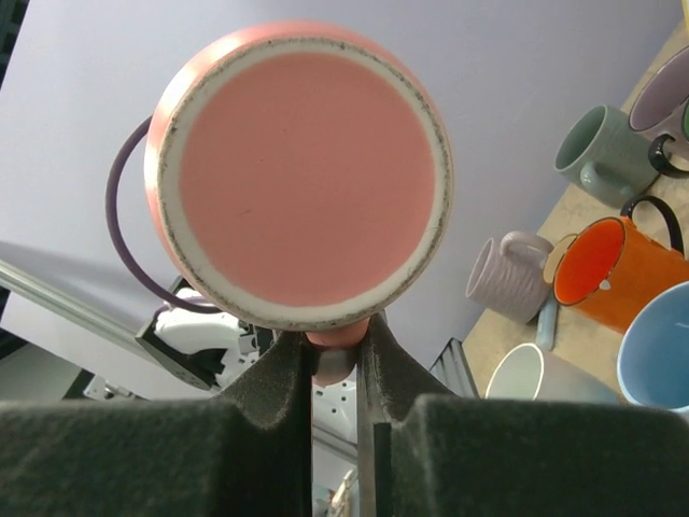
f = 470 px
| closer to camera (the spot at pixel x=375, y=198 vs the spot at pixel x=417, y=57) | the spot at pixel x=375, y=198 |
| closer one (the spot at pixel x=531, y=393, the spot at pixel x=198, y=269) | the spot at pixel x=198, y=269 |
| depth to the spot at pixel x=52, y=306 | 89 centimeters |
